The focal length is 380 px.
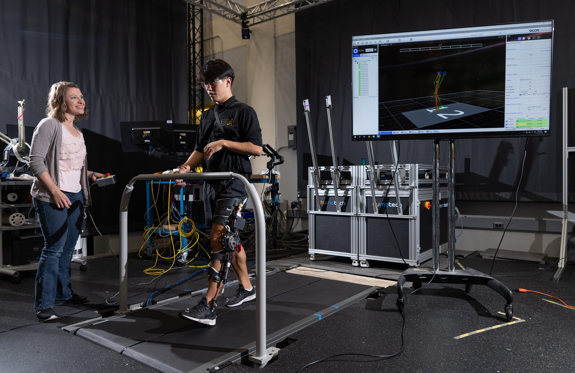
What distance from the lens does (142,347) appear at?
1854 mm

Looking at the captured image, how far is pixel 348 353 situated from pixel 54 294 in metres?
1.87

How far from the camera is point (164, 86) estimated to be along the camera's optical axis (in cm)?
543

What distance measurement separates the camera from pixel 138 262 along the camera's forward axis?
4070mm

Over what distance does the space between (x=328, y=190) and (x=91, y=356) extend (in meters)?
2.72

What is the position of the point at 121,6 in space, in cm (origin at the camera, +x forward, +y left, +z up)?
(494, 214, 232)

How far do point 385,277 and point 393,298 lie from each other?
2.15ft

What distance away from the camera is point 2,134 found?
3588 mm

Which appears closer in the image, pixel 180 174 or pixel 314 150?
pixel 180 174

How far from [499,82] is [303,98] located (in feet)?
10.6

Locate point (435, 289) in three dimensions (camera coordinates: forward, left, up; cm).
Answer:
(286, -111, -77)

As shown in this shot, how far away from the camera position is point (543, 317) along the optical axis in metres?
2.25

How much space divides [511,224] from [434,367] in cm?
308

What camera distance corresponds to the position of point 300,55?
5.38 metres

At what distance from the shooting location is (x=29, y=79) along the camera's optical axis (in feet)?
13.5

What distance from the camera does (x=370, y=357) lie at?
1729 mm

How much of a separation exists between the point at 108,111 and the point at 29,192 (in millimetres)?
1440

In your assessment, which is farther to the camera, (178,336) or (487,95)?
(487,95)

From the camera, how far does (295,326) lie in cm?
209

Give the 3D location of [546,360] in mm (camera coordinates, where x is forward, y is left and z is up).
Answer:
(1688, -1143, -766)

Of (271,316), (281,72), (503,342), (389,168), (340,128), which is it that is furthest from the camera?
(281,72)

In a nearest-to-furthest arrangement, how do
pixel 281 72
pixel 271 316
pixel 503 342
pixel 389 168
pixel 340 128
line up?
pixel 503 342 < pixel 271 316 < pixel 389 168 < pixel 340 128 < pixel 281 72

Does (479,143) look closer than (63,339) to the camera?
No
